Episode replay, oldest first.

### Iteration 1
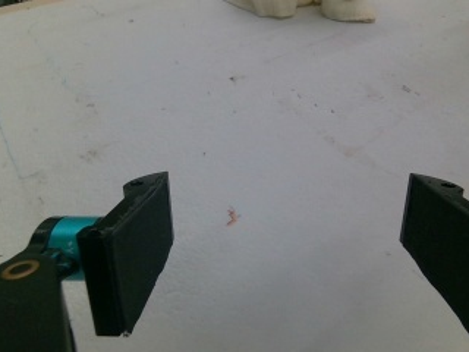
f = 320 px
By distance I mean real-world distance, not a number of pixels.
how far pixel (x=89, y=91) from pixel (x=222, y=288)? approximately 19.9 cm
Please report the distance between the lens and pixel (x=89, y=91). approximately 26.7 cm
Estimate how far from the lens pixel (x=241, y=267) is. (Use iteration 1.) approximately 16.5 cm
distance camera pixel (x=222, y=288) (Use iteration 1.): approximately 15.9 cm

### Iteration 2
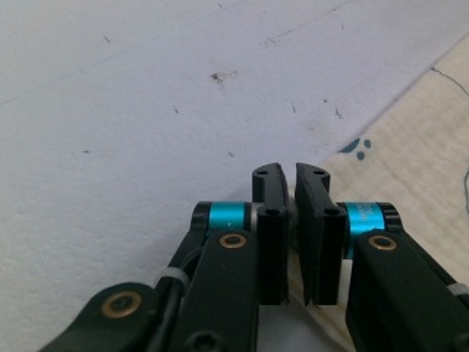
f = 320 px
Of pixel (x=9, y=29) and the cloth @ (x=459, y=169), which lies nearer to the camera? the cloth @ (x=459, y=169)

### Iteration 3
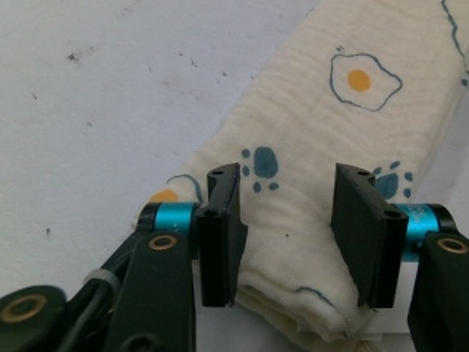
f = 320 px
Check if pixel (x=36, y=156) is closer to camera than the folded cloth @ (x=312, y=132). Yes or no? no
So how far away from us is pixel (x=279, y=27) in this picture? approximately 17.0 cm
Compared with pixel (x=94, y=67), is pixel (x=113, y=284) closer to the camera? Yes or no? yes
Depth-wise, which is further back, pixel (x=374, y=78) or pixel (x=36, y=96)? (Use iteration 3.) pixel (x=36, y=96)

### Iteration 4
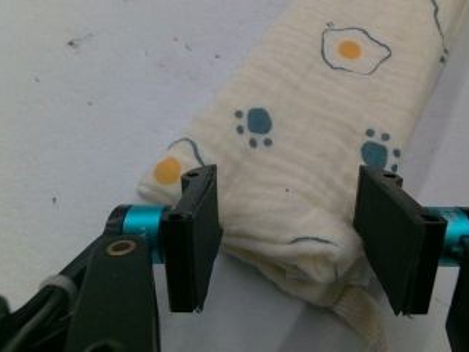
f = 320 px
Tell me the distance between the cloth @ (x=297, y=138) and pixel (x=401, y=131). approximately 4.1 cm
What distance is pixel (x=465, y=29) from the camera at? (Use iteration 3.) approximately 15.2 cm
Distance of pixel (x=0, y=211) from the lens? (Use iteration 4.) approximately 12.5 cm
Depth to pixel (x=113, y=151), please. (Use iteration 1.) approximately 22.1 cm
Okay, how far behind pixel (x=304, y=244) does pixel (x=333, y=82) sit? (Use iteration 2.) approximately 7.1 cm
